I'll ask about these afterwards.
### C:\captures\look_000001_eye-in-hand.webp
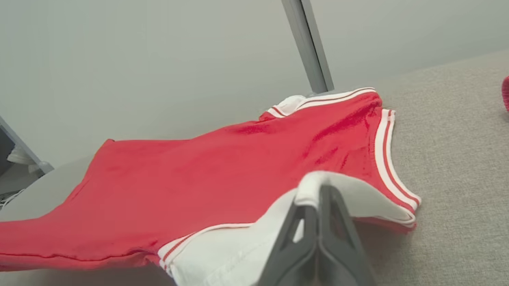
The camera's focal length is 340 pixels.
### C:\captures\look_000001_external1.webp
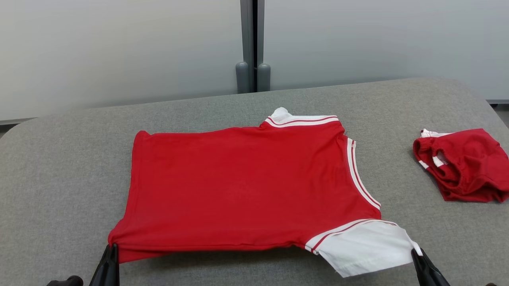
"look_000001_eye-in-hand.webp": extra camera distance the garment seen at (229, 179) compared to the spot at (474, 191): 14.1 cm
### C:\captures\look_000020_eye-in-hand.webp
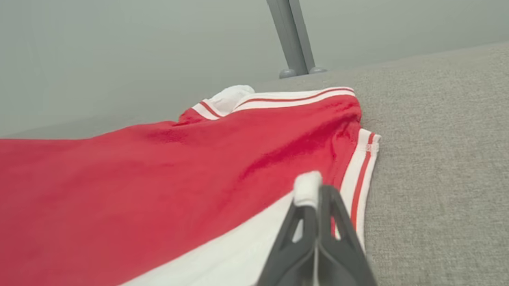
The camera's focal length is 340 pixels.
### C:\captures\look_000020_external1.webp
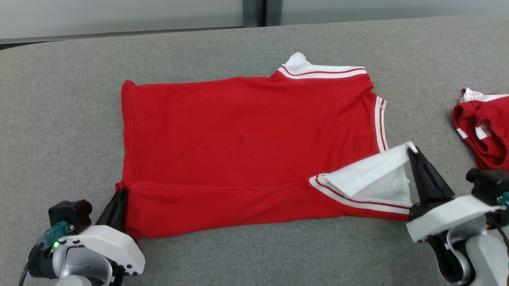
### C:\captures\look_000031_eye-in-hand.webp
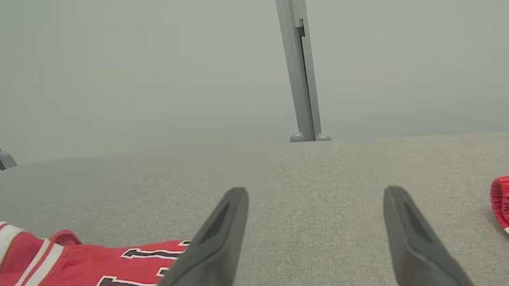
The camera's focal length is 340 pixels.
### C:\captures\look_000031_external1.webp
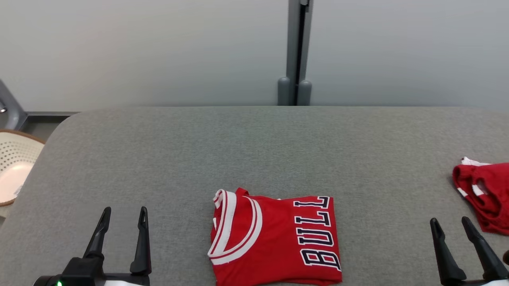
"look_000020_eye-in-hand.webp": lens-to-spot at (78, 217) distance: 27.3 cm
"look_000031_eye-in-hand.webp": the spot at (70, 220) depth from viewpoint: 43.6 cm
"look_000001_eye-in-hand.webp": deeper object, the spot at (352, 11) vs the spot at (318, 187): the spot at (352, 11)
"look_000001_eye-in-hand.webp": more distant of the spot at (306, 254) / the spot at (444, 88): the spot at (444, 88)
